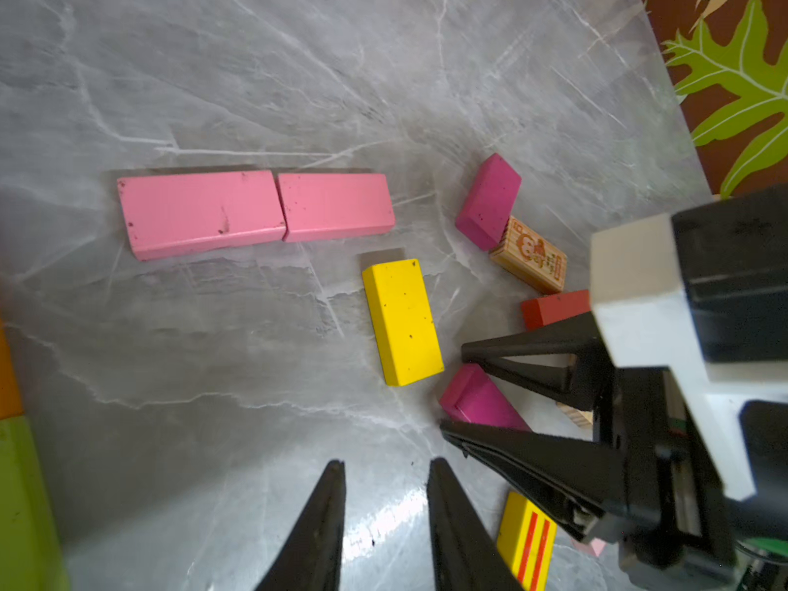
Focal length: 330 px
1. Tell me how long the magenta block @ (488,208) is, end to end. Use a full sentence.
Along its longest axis, the magenta block @ (488,208) measures 0.062 metres.
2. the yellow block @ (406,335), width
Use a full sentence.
The width across the yellow block @ (406,335) works out to 0.032 metres.
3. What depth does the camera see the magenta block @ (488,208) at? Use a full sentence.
In this image, the depth of the magenta block @ (488,208) is roughly 0.221 metres.
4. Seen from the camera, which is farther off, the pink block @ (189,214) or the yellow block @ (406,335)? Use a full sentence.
Of the two, the pink block @ (189,214) and the yellow block @ (406,335), the farther is the yellow block.
